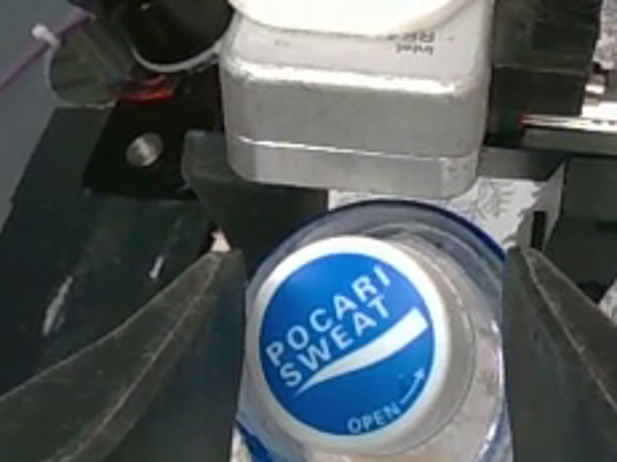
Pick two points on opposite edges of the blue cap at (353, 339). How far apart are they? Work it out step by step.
Real size: about 2.9 cm
Opposite edges: (353, 239), (353, 452)
Apparent size = 452 - 239 = 213 px
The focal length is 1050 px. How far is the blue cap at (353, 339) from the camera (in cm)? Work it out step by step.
Depth = focal length * real size / apparent size = 1050 * 2.9 / 213 = 14.3 cm
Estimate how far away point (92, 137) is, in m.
0.568
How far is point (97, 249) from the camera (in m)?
0.519
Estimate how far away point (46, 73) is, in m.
0.610
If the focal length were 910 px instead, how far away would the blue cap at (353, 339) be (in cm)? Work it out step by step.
Depth = focal length * real size / apparent size = 910 * 2.9 / 213 = 12.4 cm
